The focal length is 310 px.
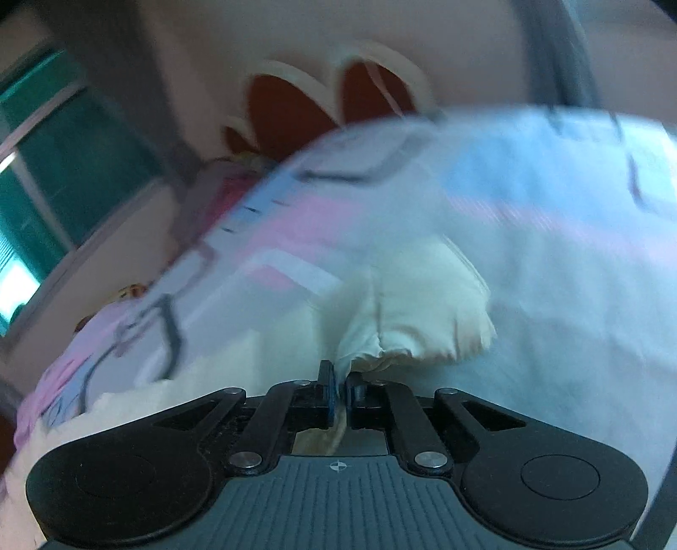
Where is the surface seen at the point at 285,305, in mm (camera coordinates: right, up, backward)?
(-51, -10, -310)

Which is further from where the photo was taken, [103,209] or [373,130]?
[103,209]

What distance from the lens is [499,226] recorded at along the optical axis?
25.5 centimetres

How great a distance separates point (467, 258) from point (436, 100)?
0.709 meters

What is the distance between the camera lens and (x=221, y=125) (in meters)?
1.581

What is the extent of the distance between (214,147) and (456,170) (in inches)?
69.78

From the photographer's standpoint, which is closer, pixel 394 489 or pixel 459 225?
pixel 394 489

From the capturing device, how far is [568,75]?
33.7 centimetres

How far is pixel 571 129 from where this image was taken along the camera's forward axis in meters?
0.322

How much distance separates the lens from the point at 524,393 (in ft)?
0.495

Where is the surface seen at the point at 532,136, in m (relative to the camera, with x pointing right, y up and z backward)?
(0.275, 0.225, -0.345)

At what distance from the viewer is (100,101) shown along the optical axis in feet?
3.731

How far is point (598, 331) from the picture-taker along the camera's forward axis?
149 mm

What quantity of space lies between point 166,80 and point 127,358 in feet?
6.053

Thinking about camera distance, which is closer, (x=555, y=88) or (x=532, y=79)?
(x=555, y=88)

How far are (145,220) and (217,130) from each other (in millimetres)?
692

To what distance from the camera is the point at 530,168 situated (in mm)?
296

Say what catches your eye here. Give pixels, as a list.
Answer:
- cream fabric [415, 321]
